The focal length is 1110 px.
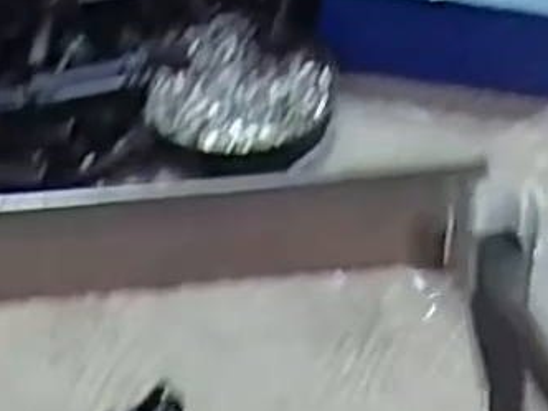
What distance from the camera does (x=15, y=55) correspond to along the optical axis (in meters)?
0.42

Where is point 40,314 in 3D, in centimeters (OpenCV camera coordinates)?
(-8.2, 3.8, 38.2)

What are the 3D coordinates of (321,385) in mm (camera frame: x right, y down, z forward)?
(16, 61, 374)

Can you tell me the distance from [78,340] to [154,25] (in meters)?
0.15

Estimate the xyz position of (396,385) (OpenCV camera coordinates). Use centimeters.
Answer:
(4.1, 6.1, 37.7)

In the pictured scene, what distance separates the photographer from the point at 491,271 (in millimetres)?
239

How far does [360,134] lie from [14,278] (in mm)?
152

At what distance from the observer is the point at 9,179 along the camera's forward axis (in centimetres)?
40.4

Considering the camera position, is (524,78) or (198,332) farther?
(524,78)

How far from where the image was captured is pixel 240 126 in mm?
447

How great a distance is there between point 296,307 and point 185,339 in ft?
0.14

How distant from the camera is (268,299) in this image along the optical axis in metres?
0.40

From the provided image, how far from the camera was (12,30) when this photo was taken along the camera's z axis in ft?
1.40

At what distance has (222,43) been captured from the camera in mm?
473

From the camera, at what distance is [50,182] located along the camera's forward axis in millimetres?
417

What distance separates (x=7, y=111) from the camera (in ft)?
1.32

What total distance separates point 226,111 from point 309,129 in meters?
0.03

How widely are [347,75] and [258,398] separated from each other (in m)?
0.18

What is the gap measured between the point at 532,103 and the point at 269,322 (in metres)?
0.17

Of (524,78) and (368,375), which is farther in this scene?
(524,78)
